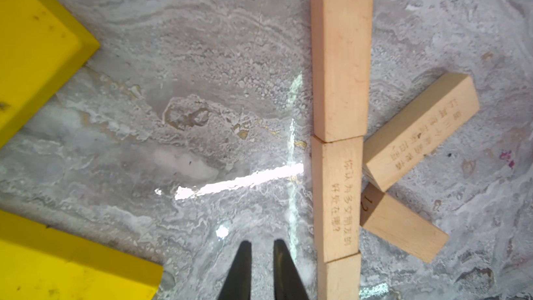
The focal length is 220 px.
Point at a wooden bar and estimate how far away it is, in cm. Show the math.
Position in the image: (446, 105)
Opposite edges: (366, 173), (472, 82)
Size in the image = √((472 - 366)² + (173 - 82)²) = 140 px
Actual size ≈ 7.7 cm
Distance = focal length × actual size / size in the image = 220 × 7.7 / 140 = 12.1 cm
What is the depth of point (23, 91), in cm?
7.9
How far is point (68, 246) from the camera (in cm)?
10.5
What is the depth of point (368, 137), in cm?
13.6
